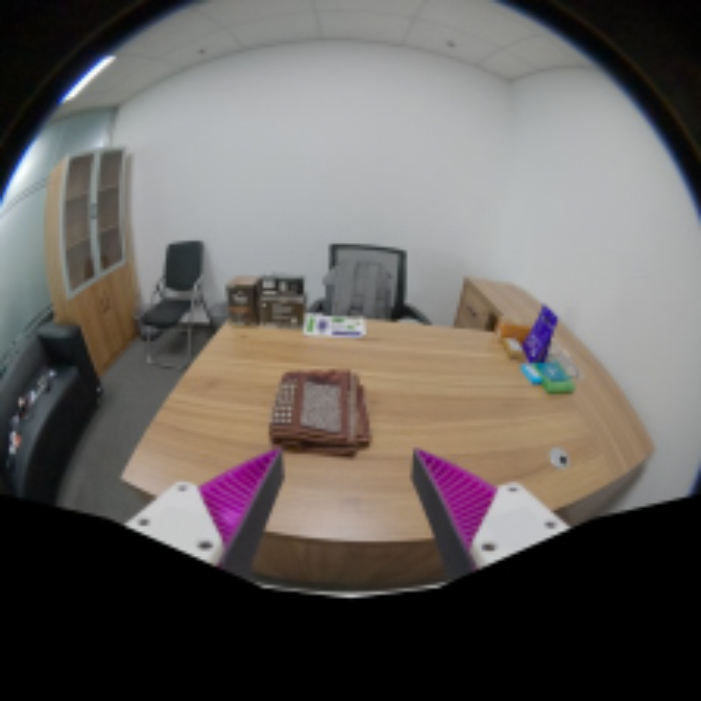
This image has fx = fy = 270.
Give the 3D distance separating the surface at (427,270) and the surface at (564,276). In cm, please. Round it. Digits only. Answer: 103
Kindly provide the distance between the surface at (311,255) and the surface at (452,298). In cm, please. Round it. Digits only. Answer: 113
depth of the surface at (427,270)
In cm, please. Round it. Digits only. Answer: 194
